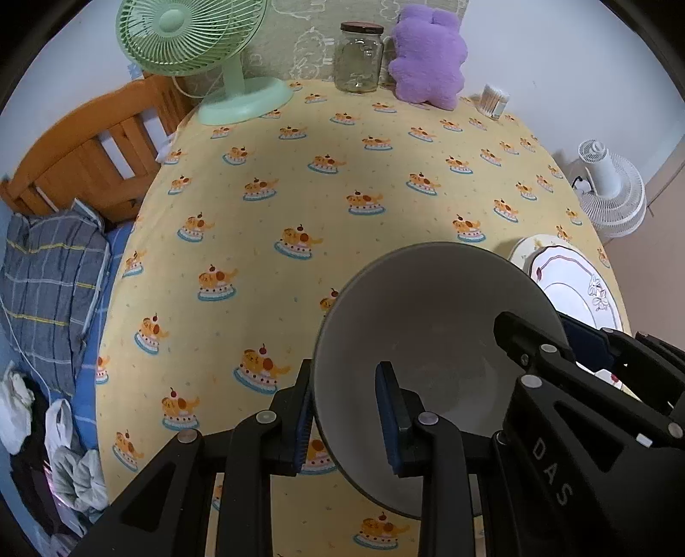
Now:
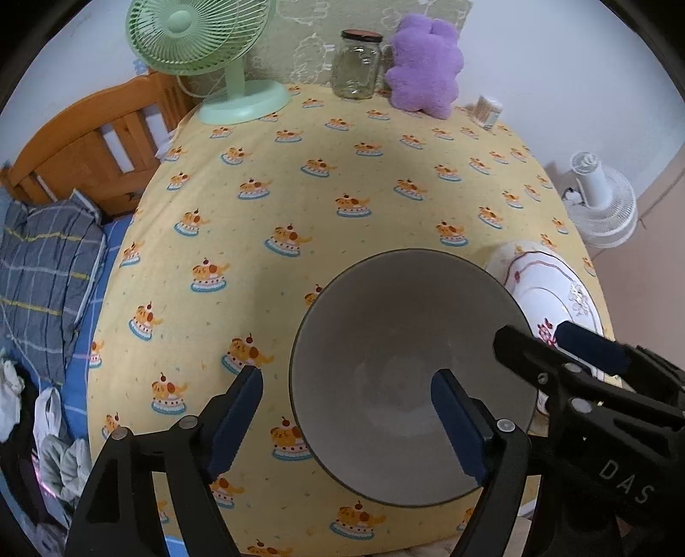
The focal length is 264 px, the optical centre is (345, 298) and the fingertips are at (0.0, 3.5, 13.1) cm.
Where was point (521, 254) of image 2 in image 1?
[541, 249]
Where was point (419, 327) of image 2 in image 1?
[447, 333]
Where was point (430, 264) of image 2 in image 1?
[450, 258]
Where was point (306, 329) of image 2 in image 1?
[326, 335]
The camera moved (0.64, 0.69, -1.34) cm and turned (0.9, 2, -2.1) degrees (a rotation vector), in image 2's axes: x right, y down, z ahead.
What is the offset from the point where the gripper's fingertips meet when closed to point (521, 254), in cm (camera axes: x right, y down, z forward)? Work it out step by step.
Match in image 1: (541, 249)
Lens distortion: too large to triangulate
Estimated depth ≈ 22.1 cm
Right of the camera ≈ 17.8 cm
Down from the camera ≈ -4.5 cm
Offset = (right, down, depth) − fingertips = (17.8, -4.5, 22.1) − (0.0, 3.5, 13.1) = (17.8, -8.0, 9.0) cm
Is that point where the fingertips would close? no
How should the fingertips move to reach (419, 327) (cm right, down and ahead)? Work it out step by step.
Match in image 1: (447, 333)
Lens distortion: too large to triangulate
Estimated depth ≈ 14.4 cm
Right of the camera ≈ 4.2 cm
Down from the camera ≈ 1.6 cm
Offset = (right, down, depth) − fingertips = (4.2, 1.6, 14.4) − (0.0, 3.5, 13.1) = (4.2, -1.9, 1.3) cm
Is that point where the fingertips would close? no
